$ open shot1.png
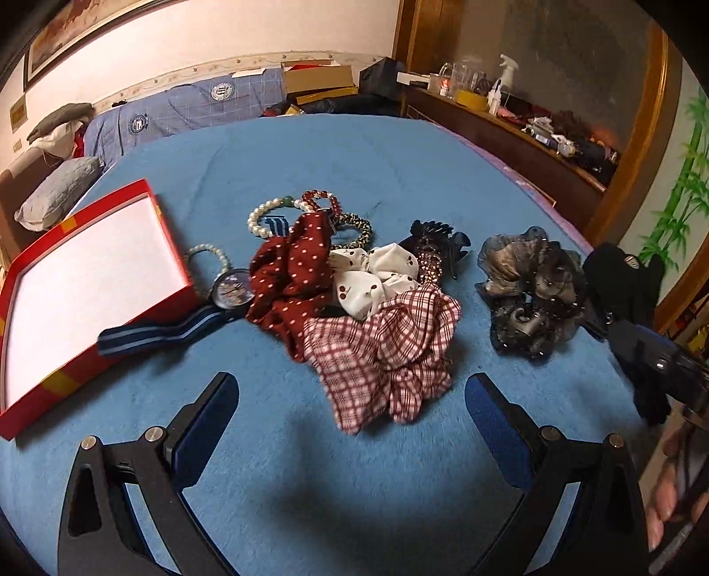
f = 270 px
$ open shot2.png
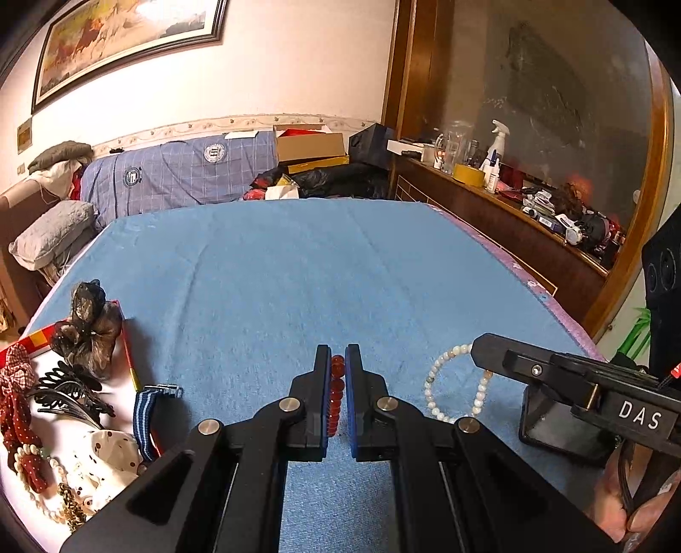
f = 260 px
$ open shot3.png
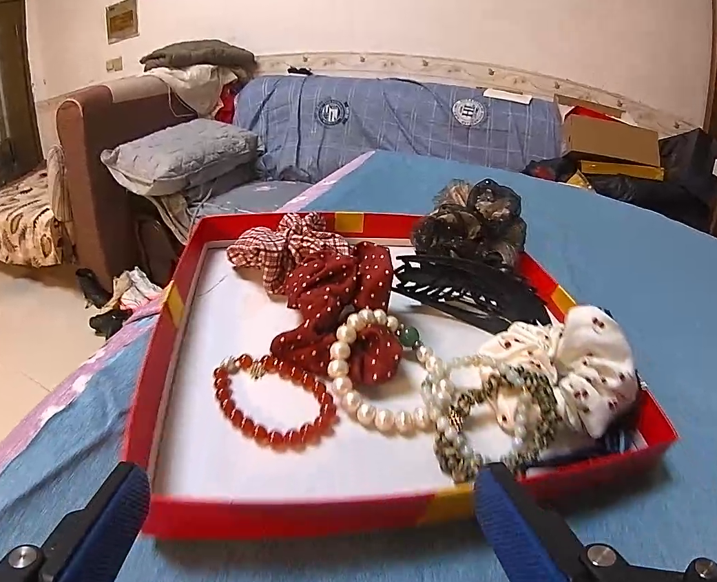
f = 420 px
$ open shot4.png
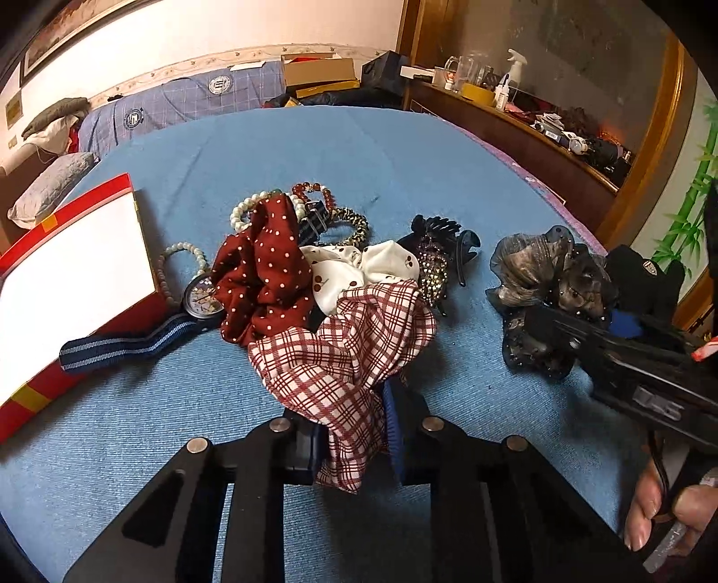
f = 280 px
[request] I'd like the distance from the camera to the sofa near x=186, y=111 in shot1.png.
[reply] Somewhere near 108.7 cm.
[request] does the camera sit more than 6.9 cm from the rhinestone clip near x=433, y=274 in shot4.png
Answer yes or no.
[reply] Yes
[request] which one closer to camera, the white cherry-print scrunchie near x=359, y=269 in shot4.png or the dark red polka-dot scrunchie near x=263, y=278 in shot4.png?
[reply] The dark red polka-dot scrunchie is in front.
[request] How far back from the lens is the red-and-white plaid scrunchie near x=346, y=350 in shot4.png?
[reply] Depth: 9.7 cm.
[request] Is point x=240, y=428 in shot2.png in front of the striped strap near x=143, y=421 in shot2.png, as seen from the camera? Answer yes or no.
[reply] Yes
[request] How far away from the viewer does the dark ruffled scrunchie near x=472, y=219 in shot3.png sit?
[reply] The camera is 31.5 cm from the dark ruffled scrunchie near x=472, y=219 in shot3.png.
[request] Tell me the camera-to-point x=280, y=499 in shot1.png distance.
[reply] Looks like 11.3 cm.
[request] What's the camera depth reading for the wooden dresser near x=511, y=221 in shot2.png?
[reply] Around 58.1 cm.
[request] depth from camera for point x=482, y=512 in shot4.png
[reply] 4.2 cm, roughly.
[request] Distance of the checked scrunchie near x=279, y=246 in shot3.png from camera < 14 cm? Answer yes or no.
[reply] No
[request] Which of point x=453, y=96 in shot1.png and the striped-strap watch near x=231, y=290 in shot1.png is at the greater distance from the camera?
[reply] Point x=453, y=96 in shot1.png is deeper.
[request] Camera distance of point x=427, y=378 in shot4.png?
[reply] Roughly 15.1 cm from the viewpoint.
